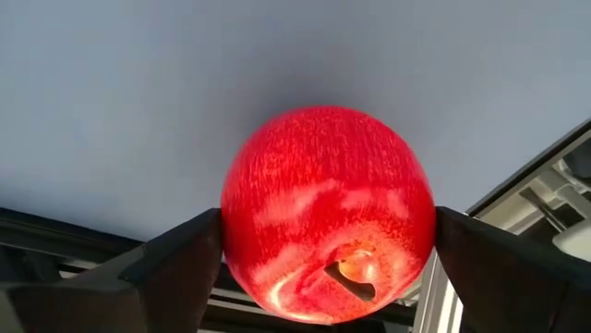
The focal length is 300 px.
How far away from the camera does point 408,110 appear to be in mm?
137

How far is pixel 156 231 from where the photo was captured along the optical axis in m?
0.16

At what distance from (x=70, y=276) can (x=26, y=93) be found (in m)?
0.09

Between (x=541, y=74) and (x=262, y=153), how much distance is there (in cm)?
13.5

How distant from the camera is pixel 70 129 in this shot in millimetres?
116

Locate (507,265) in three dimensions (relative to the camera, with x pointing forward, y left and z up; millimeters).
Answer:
(70, -49, -23)

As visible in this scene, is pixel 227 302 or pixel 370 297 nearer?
pixel 370 297

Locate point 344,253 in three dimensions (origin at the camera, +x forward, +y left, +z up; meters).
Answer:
(0.083, -0.013, -0.023)

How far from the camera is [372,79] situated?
4.92 inches

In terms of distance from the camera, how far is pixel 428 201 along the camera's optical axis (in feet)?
0.30

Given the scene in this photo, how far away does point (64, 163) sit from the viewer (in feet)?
0.41

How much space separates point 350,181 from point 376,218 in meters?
0.01

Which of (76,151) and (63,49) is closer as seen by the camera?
(63,49)

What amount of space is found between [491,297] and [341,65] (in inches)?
3.63

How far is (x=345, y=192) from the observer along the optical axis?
8.0cm

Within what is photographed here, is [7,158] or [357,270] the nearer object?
[357,270]

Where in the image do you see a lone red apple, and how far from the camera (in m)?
(329, 215), 0.079 m

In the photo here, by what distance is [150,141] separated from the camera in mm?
125
